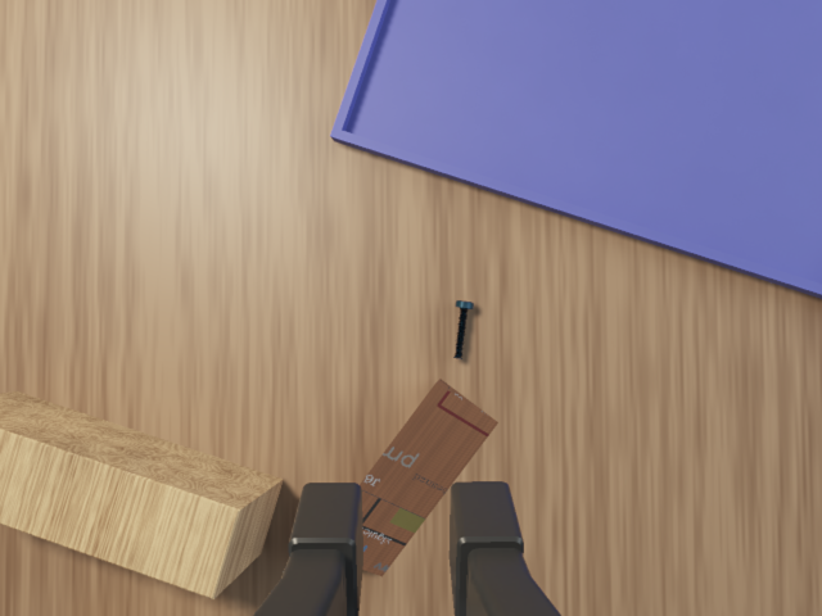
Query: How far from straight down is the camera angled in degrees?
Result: 6°
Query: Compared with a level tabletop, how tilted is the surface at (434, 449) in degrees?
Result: 42°
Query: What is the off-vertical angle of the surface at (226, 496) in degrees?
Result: 0°
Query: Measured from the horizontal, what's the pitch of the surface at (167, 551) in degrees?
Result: 0°
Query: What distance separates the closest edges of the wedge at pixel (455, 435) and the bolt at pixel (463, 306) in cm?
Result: 1.3 cm
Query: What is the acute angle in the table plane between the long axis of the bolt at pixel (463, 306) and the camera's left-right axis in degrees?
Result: 83°
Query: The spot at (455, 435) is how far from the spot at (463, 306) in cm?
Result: 6.5 cm
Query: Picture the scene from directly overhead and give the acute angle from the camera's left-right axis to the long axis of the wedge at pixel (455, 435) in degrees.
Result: 53°
